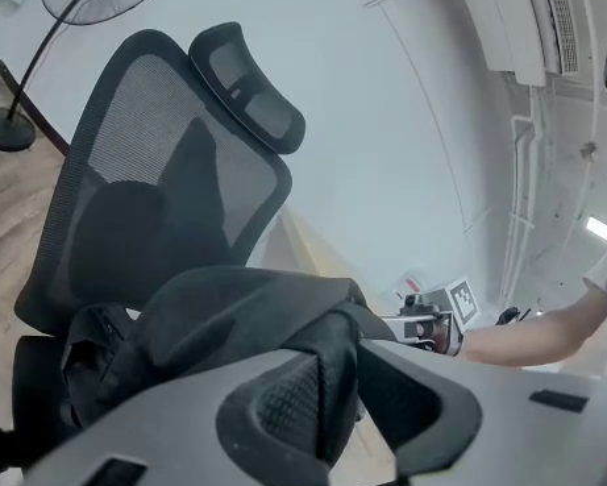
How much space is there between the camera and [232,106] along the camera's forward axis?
1.323 feet

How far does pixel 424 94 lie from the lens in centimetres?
114.7

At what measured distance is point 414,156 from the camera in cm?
140.3

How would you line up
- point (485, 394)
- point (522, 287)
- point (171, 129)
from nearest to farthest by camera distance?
1. point (485, 394)
2. point (171, 129)
3. point (522, 287)

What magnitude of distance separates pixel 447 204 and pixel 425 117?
98.0cm

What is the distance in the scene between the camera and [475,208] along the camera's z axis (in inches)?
76.29

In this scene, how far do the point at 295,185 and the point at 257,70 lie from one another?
89.5cm

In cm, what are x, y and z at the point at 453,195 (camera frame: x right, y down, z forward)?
(158.5, -51.7, 173.1)

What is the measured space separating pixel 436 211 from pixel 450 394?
221.5cm

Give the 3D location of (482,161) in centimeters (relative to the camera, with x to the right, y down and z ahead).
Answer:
(196.4, -93.6, 159.3)

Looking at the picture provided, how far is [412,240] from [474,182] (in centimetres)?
105.6

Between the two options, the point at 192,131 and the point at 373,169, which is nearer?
the point at 192,131

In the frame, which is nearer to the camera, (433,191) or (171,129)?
(171,129)

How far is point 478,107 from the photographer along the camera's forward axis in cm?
125.6

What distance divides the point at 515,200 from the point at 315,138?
8.024 feet

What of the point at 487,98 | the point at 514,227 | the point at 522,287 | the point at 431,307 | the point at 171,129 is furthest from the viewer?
the point at 522,287

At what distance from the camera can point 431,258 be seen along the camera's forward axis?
7.013 ft

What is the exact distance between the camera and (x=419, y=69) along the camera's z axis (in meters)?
1.039

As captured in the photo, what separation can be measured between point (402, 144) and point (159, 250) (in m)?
1.624

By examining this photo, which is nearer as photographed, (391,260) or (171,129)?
(171,129)

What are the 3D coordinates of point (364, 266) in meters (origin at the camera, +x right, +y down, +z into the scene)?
(0.587, 0.235, 1.876)

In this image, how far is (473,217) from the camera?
201.0 cm

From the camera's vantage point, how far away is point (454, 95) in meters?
1.176
